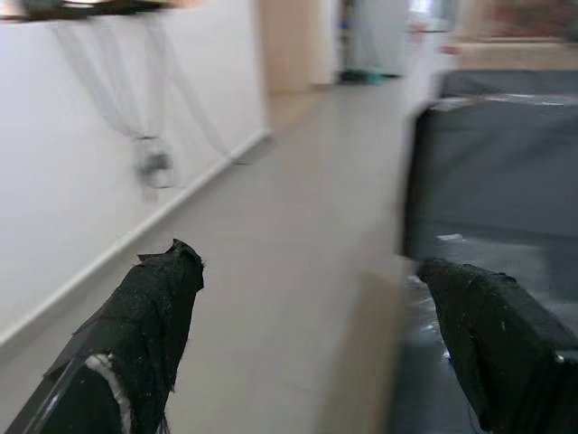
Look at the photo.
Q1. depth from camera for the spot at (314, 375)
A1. 36.2 inches

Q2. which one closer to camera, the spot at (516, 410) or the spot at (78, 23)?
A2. The spot at (516, 410)

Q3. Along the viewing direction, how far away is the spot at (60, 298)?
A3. 45.1 inches

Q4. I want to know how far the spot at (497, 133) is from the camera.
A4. 16.9 inches

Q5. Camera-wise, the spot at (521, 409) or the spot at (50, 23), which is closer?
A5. The spot at (521, 409)

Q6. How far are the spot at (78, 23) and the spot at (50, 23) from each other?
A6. 3.3 inches

